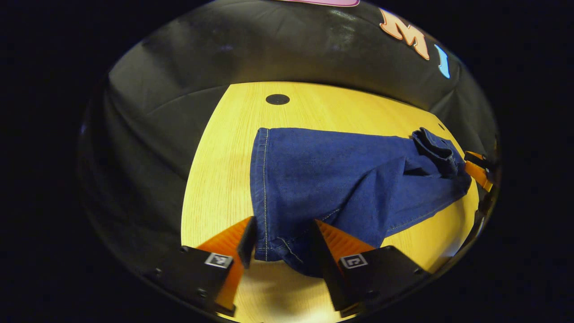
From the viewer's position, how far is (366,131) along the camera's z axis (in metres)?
0.251

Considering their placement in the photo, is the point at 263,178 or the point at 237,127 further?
the point at 237,127

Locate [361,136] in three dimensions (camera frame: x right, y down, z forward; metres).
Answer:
(0.127, -0.053, 0.218)

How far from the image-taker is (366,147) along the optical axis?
0.665ft

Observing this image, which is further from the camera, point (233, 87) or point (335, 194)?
point (233, 87)

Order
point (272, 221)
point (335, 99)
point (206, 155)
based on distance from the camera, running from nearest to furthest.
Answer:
point (272, 221) → point (206, 155) → point (335, 99)

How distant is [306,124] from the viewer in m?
0.243

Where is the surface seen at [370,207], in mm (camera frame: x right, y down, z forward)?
(96, 57, 138)

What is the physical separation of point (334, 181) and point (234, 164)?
0.131 metres

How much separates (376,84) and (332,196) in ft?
1.607

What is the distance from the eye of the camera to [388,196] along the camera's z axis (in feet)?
0.454

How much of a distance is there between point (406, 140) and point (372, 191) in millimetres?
196

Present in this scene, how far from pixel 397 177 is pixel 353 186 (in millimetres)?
68

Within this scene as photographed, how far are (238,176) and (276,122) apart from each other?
0.127 m

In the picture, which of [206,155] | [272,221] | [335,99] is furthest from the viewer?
[335,99]

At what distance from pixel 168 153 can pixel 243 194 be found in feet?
1.525

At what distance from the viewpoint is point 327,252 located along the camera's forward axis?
2.95 inches

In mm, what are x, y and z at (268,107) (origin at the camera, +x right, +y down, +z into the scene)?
(-36, -128, 268)

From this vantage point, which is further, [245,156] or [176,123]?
[176,123]

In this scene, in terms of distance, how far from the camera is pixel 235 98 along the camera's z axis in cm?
28.9

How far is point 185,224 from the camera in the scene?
0.126 m

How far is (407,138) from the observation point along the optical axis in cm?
23.4

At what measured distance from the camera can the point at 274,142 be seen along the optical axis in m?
0.199
